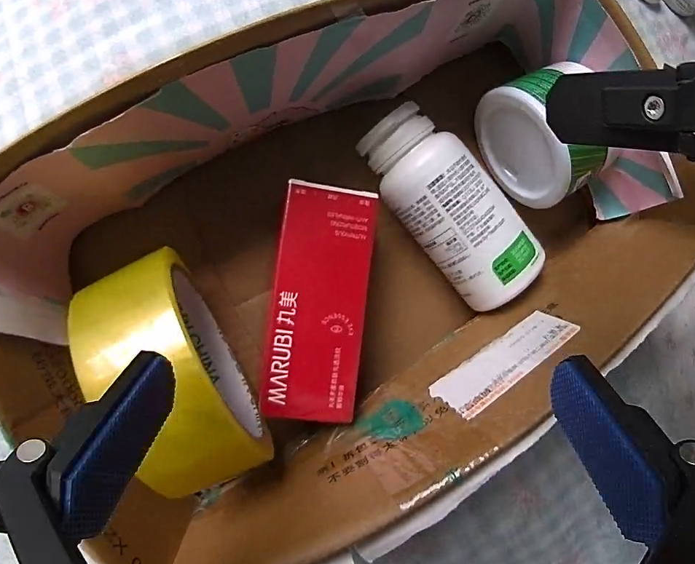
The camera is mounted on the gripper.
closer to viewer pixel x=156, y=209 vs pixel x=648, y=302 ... pixel x=648, y=302
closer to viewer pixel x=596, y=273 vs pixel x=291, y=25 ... pixel x=291, y=25
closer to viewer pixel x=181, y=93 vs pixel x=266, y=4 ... pixel x=181, y=93
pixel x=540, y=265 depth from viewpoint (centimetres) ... 20.5
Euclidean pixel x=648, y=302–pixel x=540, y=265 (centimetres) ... 6.0
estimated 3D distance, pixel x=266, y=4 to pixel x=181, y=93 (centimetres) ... 12.2
